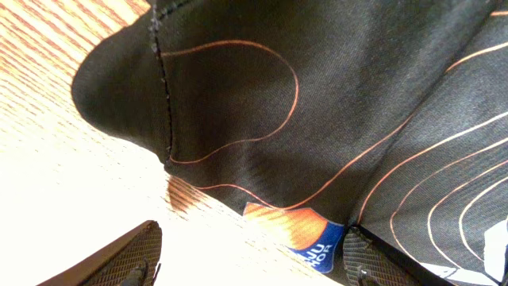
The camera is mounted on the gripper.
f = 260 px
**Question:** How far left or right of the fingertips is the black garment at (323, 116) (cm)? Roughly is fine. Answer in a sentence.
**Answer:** The sideways correction needed to align the end effector with the black garment at (323, 116) is 2 centimetres to the right.

